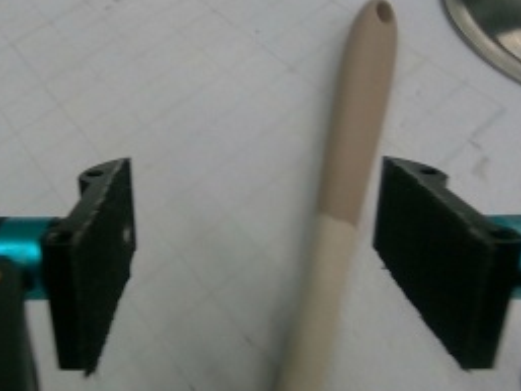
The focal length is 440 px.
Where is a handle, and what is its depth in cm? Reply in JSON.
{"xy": [351, 152], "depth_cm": 17.6}
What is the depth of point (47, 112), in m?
0.21
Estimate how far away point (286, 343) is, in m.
0.15
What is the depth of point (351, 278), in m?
0.15
